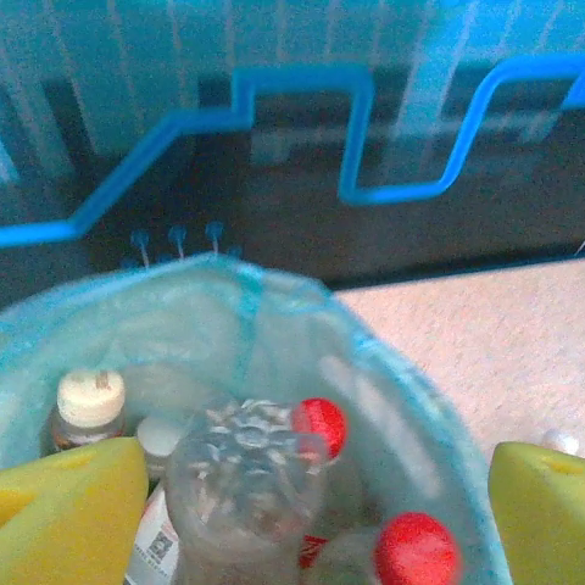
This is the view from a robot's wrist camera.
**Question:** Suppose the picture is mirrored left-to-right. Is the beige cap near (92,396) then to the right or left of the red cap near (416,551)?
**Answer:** right

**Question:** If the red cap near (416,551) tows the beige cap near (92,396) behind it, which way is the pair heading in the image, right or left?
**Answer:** right

